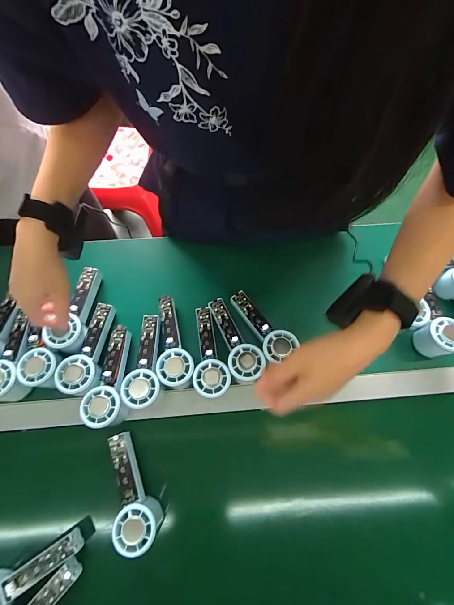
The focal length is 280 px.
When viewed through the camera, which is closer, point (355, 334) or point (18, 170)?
point (355, 334)

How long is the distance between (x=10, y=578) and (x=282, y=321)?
1.713 ft

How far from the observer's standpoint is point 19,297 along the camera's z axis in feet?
1.184

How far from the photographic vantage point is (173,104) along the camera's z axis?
0.657ft

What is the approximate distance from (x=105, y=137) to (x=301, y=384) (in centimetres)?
36.3

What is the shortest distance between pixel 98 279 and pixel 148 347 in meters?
0.164

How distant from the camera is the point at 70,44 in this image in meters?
0.180

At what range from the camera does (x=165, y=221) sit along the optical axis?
0.503 metres

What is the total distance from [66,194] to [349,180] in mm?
304

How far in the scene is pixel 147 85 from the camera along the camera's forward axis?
194 millimetres

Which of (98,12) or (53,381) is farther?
(53,381)

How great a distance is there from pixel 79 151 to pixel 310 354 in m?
0.341

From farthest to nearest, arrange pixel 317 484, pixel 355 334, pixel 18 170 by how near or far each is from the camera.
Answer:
pixel 317 484 → pixel 18 170 → pixel 355 334

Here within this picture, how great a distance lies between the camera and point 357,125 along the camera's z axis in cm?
17.0

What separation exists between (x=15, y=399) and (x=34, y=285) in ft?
0.699

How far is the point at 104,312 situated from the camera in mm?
476

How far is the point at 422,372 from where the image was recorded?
498 mm

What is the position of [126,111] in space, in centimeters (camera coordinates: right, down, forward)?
(-8.1, -15.5, 22.8)

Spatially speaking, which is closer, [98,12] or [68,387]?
[98,12]

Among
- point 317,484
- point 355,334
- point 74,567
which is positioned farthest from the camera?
point 317,484

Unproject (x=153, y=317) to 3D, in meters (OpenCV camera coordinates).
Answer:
(-0.124, 0.025, 0.477)

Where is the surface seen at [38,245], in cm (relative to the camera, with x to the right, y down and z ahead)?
(-21.6, -6.6, 32.4)

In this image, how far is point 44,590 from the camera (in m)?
0.368
